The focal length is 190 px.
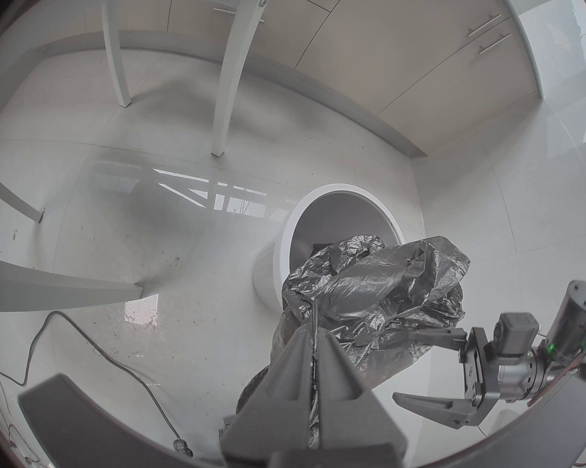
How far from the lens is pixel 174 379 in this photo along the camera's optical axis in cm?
27.6

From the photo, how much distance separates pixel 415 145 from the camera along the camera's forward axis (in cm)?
74.6

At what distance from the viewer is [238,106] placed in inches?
19.88

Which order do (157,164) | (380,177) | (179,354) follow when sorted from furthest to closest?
1. (380,177)
2. (157,164)
3. (179,354)

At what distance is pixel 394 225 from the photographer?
0.935 feet

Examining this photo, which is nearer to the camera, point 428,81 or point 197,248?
point 197,248

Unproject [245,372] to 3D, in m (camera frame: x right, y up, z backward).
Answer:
(-0.107, -0.296, -0.338)

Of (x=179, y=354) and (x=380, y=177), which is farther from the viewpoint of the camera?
(x=380, y=177)

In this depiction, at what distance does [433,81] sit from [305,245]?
73.2 cm

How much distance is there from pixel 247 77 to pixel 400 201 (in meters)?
0.810

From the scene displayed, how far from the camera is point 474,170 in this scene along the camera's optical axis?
0.561m

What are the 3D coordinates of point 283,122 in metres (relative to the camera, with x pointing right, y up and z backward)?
(-0.036, 0.375, -0.565)

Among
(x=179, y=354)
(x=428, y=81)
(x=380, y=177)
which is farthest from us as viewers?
(x=380, y=177)

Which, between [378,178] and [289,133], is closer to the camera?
[289,133]

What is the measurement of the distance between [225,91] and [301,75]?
469 millimetres

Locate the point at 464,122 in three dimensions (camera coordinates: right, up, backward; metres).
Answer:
(0.741, 0.498, -0.526)

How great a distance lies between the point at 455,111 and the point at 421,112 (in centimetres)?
15.8

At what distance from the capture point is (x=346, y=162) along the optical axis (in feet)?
2.110

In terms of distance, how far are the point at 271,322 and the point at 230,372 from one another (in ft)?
0.470

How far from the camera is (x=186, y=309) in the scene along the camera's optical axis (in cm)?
32.9

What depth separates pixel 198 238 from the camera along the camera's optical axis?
379 mm

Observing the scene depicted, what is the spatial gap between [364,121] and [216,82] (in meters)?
0.637

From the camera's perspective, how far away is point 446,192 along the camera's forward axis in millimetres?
693
